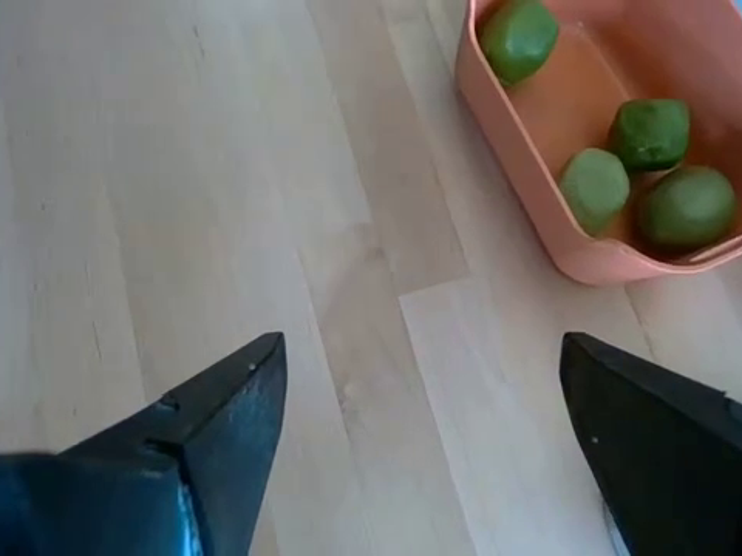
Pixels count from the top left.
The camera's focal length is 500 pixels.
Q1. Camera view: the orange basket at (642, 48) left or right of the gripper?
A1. Right.

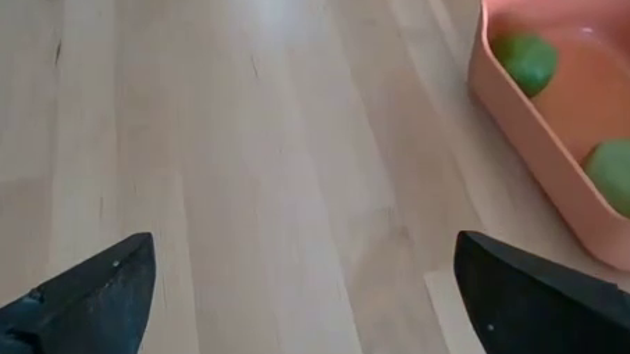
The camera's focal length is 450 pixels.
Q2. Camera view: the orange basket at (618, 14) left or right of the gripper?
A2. Right.

